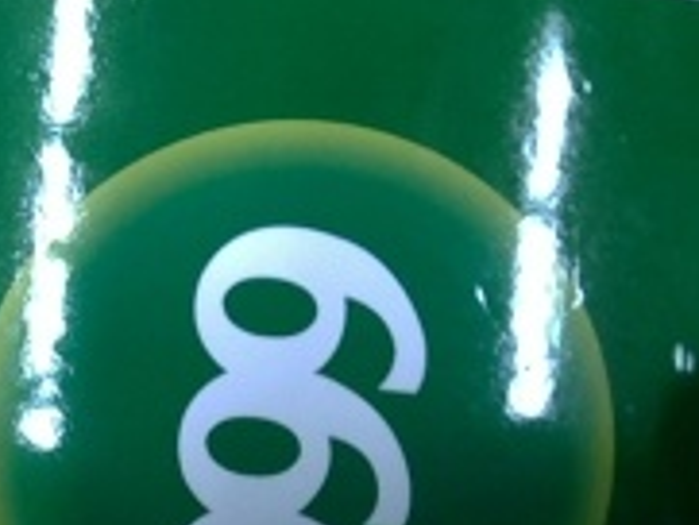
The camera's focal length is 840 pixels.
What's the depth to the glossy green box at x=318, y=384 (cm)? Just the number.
7.3
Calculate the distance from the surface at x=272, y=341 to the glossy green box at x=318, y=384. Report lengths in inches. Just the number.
0.2
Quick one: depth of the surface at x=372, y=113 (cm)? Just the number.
7.4
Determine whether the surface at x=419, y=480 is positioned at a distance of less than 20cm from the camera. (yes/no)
Yes.
